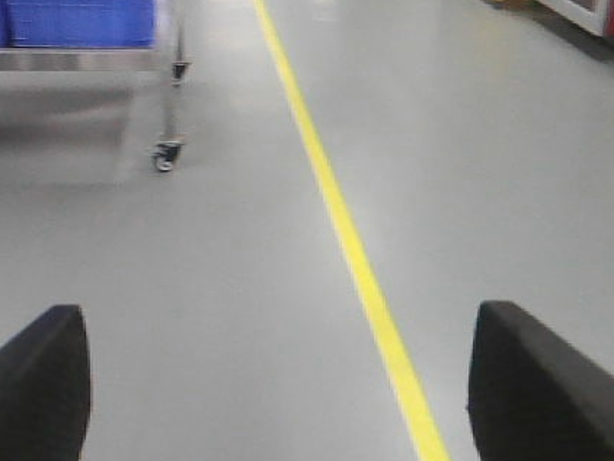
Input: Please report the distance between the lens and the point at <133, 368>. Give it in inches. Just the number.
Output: 59.9
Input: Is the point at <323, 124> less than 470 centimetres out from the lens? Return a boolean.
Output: true
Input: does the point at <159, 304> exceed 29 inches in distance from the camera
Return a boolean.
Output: true
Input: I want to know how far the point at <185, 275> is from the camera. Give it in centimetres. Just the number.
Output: 179.3
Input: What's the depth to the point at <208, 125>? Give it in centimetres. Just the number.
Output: 251.9
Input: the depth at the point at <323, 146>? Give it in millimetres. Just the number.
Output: 2429
